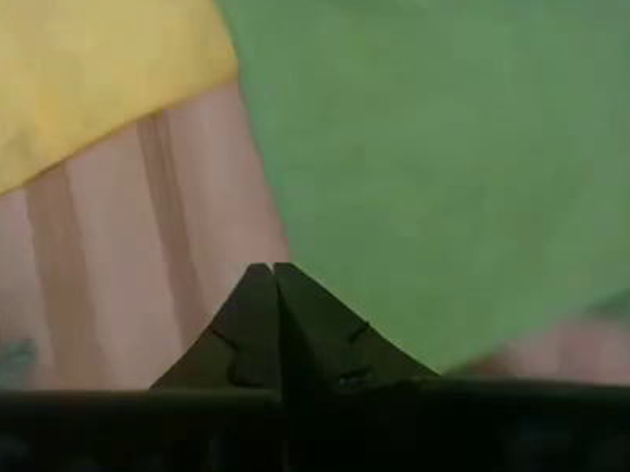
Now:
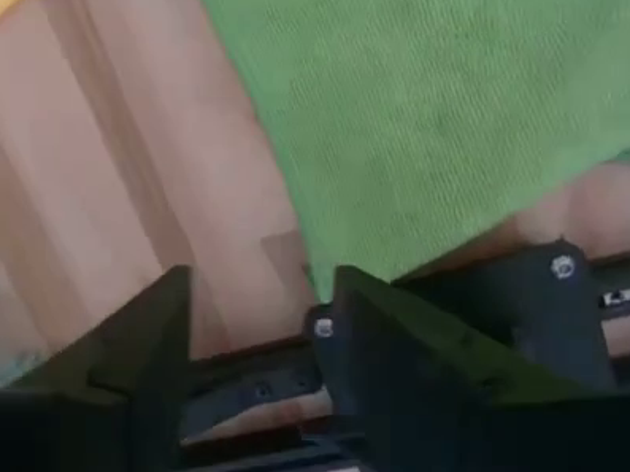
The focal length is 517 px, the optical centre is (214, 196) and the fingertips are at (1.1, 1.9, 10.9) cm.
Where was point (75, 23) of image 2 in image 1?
[158, 149]
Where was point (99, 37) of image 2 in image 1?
[174, 162]
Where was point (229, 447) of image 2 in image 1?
out of view
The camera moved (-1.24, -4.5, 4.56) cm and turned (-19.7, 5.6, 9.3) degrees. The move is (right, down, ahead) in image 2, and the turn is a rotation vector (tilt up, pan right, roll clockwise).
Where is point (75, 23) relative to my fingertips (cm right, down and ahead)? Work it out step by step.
Match in image 1: (158, 149)
Lens distortion: small
With the camera's turn undone = (158, 149) rotated by (19.7, -5.6, -9.3) degrees = (75, -30)
Disparity in y = -30 - 23 = -53 px
Pixels from centre = -30 - 196 = -226 px
Depth = (focal length * move down - pixels from centre * move ahead) / disparity = (517 * (-4.5) - (-226) * 4.56) / (-53) = (-2326.5 - (-1030.56)) / (-53) = -1295.94 / (-53) = 24.5 cm
Right of the camera = (x - centre x) * depth / focal length = (75 - 214) * 24.5 / 517 = -6.6 cm
Down from the camera = (y - centre y) * depth / focal length = (23 - 196) * 24.5 / 517 = -8.2 cm
From the fingertips = (right, down, depth) - fingertips = (-6.6, -8.2, 24.5) - (1.1, 1.9, 10.9) = (-7.7, -10.1, 13.6) cm
Would the fingertips close on that exact spot? no
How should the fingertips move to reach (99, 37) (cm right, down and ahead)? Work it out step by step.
Match in image 1: (174, 162)
Lens distortion: small
With the camera's turn undone = (174, 162) rotated by (19.7, -5.6, -9.3) degrees = (96, -17)
Disparity in y = -17 - 37 = -54 px
Pixels from centre = -17 - 196 = -213 px
Depth = (focal length * move down - pixels from centre * move ahead) / disparity = (517 * (-4.5) - (-213) * 4.56) / (-54) = (-2326.5 - (-971.28)) / (-54) = -1355.22 / (-54) = 25.1 cm
Right of the camera = (x - centre x) * depth / focal length = (99 - 214) * 25.1 / 517 = -5.6 cm
Down from the camera = (y - centre y) * depth / focal length = (37 - 196) * 25.1 / 517 = -7.7 cm
From the fingertips = (right, down, depth) - fingertips = (-5.6, -7.7, 25.1) - (1.1, 1.9, 10.9) = (-6.7, -9.6, 14.2) cm
Would the fingertips close on that exact spot? no
